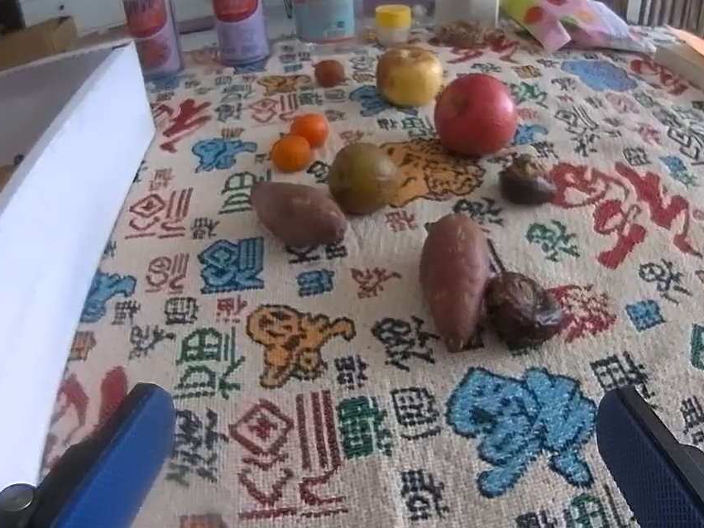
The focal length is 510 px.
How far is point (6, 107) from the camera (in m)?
0.395
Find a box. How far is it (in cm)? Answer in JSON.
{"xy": [50, 37], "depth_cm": 220.5}
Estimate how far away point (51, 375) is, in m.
0.240
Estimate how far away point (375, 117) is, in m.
0.474
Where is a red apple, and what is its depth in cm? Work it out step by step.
Position in the image: (473, 112)
Edge pixels: (466, 74), (484, 155)
Size in the image = sqrt((484 - 466)^2 + (155 - 74)^2) = 83 px
Actual size: about 6.6 cm
Distance from the camera = focal length * actual size / size in the image = 510 * 6.6 / 83 = 40.6 cm
